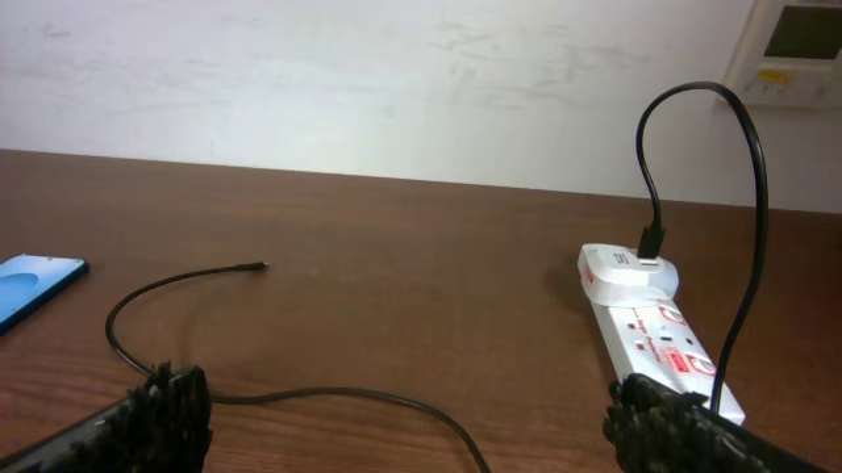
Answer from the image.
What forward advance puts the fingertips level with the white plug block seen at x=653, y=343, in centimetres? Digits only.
18.3
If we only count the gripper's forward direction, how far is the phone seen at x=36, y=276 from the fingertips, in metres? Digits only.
0.253
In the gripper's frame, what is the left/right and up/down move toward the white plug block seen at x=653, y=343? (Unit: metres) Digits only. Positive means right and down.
+0.174, +0.133
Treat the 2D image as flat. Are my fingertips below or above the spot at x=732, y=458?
above
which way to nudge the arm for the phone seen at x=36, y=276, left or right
left
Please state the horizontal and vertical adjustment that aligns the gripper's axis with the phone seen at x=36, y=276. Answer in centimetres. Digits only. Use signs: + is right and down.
-34.1, +11.9
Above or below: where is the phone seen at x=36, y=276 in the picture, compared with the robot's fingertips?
above
